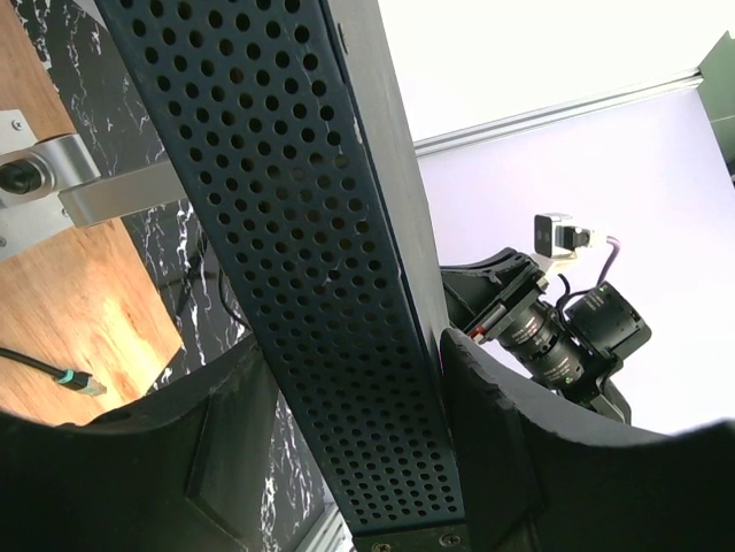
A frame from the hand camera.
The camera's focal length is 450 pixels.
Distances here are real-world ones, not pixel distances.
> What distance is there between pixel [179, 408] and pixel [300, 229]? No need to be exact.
Approximately 45 millimetres.
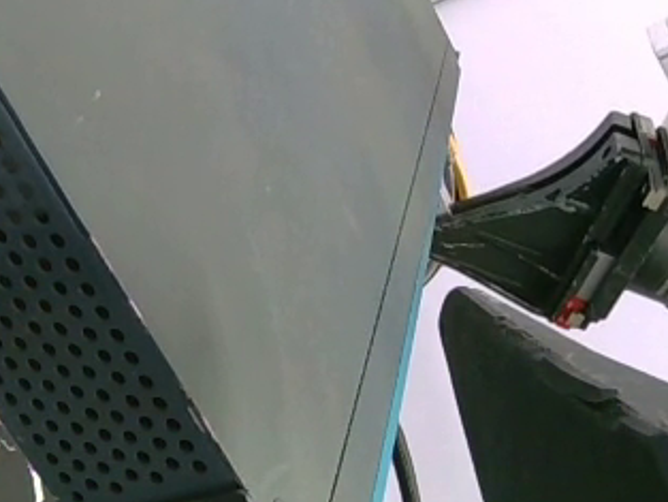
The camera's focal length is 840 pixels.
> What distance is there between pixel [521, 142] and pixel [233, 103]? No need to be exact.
Approximately 825 millimetres.
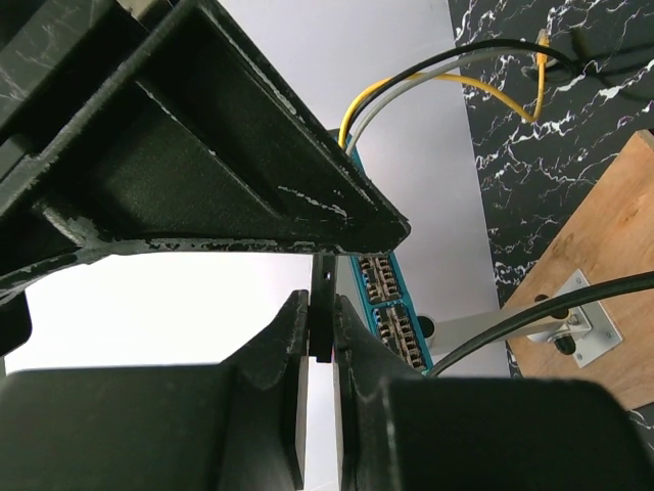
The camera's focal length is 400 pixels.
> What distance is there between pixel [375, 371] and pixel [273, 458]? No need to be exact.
Approximately 24 millimetres.
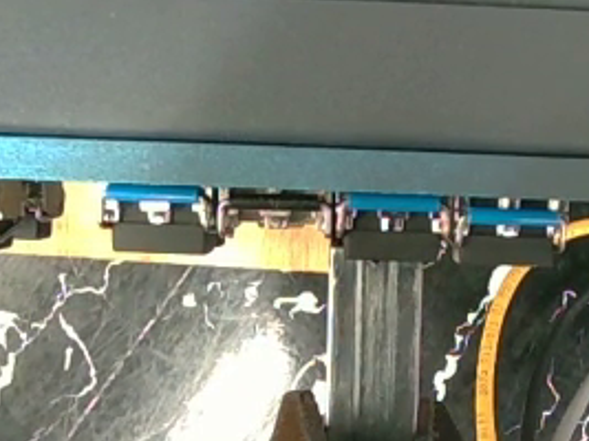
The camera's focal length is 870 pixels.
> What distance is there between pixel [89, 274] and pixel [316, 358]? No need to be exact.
Approximately 115 millimetres.
